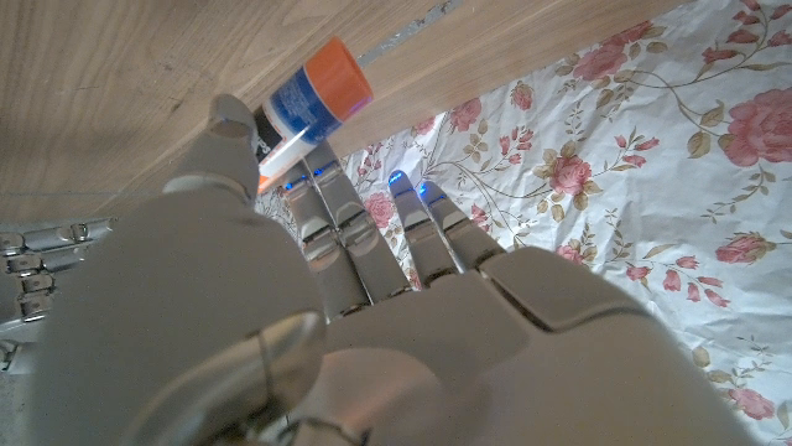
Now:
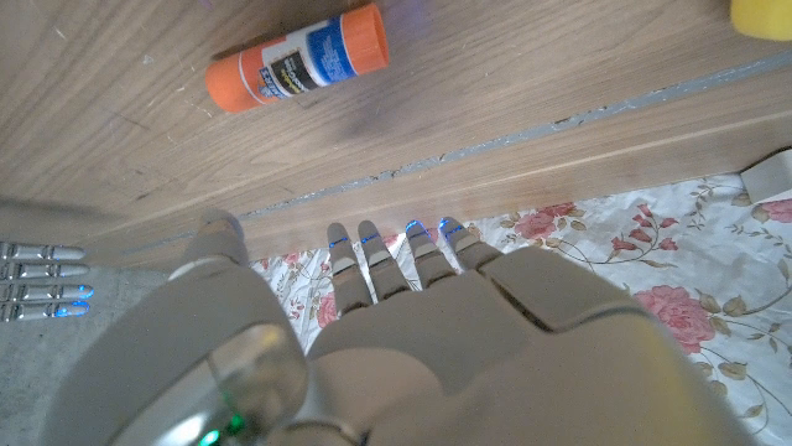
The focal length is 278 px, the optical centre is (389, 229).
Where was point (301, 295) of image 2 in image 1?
hidden
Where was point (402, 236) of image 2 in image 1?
[440, 119]
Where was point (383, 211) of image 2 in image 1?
[420, 81]
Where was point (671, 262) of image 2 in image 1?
out of view
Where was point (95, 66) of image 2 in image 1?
out of view
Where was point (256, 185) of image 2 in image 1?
[289, 63]
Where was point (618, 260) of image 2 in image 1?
[709, 76]
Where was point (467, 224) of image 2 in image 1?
[514, 84]
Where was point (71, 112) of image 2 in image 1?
out of view
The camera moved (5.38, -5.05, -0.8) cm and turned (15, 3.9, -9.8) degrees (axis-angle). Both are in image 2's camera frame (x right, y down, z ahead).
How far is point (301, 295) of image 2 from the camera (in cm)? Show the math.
Same point in image 1: hidden, so can't triangulate
Estimated depth ≈ 69.5 cm
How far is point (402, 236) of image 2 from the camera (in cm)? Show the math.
Same point in image 1: (440, 119)
Lens distortion: small, but non-square pixels can throw off triangulation
Estimated depth ≈ 59.8 cm
